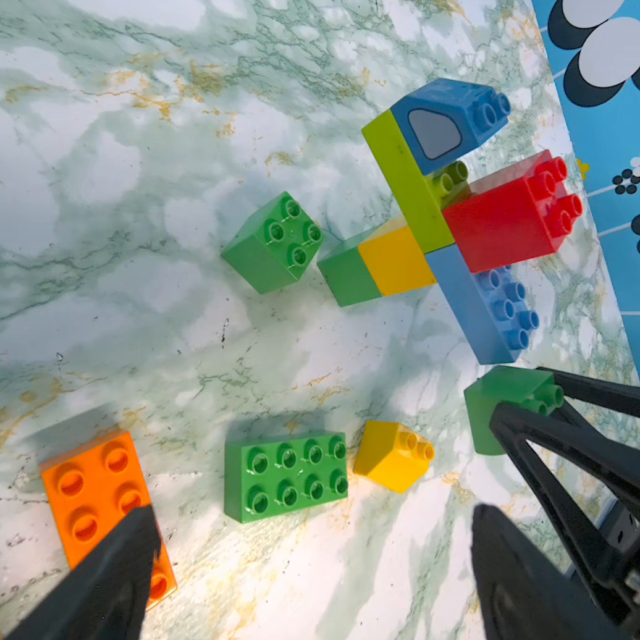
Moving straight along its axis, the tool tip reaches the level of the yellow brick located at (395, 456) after 11.2 cm.
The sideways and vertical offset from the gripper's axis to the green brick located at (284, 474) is 1.0 cm left and 7.9 cm down.
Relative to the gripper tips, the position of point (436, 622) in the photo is lower.
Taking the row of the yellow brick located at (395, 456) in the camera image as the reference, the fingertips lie below it.
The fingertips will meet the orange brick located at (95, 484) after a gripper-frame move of 8.0 cm left, 4.4 cm down and 4.8 cm forward.
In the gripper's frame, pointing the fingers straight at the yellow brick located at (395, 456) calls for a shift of 5.2 cm right and 9.8 cm down.
